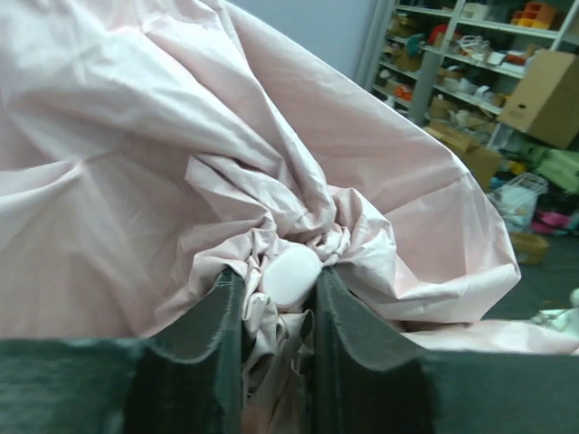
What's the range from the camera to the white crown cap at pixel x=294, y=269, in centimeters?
13.2cm
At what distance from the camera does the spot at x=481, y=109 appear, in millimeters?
4351mm
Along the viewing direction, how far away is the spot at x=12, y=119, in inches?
6.0in
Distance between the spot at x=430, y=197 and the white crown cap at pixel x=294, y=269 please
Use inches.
3.8in
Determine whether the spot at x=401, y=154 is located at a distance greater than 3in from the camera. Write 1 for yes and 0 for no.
1
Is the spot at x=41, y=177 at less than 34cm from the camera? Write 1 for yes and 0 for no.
1
